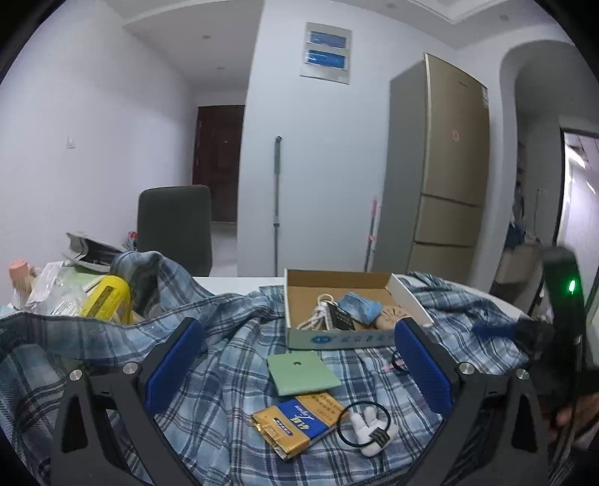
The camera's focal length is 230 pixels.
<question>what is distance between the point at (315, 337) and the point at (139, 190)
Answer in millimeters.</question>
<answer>2599 millimeters</answer>
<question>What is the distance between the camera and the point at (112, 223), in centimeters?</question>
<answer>157.9 centimeters</answer>
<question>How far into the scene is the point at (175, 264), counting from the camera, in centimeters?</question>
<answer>28.2 centimeters</answer>
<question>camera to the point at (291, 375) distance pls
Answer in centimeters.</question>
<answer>23.8 centimeters</answer>
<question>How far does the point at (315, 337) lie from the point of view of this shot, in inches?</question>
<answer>11.9 inches</answer>
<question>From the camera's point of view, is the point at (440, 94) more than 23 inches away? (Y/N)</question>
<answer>Y</answer>
